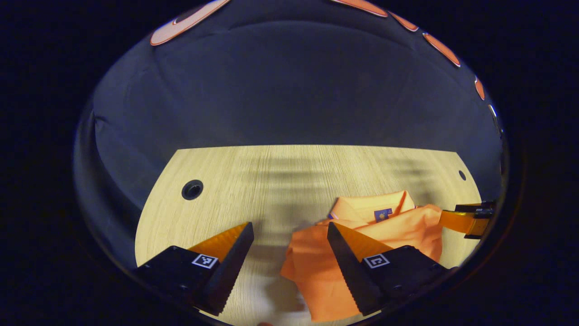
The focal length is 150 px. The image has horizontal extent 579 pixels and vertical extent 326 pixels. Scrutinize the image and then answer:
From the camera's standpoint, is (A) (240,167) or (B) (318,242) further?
(A) (240,167)

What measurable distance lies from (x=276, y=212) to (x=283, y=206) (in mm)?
17

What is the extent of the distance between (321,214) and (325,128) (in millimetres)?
201

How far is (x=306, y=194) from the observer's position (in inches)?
9.62

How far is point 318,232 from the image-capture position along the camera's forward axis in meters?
0.19

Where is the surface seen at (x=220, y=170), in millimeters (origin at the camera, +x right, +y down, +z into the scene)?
(-155, 9, 296)

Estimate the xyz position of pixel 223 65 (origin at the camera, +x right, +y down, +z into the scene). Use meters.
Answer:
(-0.117, -0.202, 0.175)

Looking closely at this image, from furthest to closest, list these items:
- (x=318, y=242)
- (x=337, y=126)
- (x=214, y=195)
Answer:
(x=337, y=126) → (x=214, y=195) → (x=318, y=242)

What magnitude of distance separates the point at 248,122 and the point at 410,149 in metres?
0.47

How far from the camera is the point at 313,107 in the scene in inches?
9.99

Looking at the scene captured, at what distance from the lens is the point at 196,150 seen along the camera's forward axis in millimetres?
352

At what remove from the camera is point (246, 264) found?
0.509 feet

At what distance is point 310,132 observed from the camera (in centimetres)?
31.0

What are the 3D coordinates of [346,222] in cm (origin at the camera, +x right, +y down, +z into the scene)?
(8.5, 9.5, 19.0)

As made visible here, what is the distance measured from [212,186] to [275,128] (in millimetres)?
192

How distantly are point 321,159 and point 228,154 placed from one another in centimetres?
22.4

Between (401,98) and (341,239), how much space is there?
31.8 centimetres

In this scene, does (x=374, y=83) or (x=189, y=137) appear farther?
(x=189, y=137)

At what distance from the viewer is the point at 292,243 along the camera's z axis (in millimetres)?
180

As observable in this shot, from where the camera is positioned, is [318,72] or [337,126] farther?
[337,126]

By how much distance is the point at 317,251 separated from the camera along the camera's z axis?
0.17 m

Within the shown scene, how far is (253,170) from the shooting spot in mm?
292

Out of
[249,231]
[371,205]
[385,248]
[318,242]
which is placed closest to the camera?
[385,248]
